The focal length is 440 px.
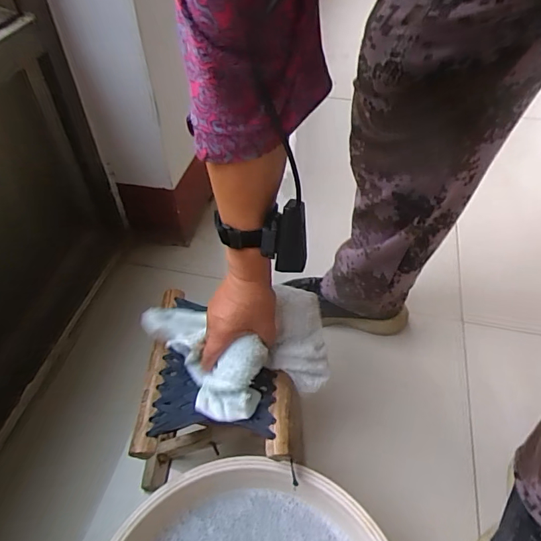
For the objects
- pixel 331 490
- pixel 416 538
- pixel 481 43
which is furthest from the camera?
pixel 416 538

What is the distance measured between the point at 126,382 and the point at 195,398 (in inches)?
21.97

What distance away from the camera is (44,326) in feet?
2.667

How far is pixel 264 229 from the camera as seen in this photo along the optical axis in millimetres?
430

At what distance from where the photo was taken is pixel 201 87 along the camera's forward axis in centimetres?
33.9

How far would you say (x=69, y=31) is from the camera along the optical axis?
0.656 meters

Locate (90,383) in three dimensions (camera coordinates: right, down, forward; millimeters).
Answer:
(-358, 225, 874)

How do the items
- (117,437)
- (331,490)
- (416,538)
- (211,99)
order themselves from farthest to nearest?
(117,437) > (416,538) > (331,490) > (211,99)

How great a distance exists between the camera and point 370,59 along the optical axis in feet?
1.488

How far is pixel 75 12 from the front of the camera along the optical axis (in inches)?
25.13

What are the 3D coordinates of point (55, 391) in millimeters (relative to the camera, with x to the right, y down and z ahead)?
(-370, 208, 756)

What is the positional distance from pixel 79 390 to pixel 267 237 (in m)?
0.599

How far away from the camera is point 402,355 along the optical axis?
78.5 centimetres

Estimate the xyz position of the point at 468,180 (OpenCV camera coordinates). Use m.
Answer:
(0.249, -0.114, 0.553)

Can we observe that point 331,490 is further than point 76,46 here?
No

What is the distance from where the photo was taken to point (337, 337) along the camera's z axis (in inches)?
30.69

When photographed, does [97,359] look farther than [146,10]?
Yes

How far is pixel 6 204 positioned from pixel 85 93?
0.240 metres

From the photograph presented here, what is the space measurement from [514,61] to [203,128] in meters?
0.306

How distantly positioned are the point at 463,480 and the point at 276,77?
610 mm

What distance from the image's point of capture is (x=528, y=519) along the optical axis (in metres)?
0.525

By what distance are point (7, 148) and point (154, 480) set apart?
0.670 meters

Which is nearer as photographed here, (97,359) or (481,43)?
(481,43)
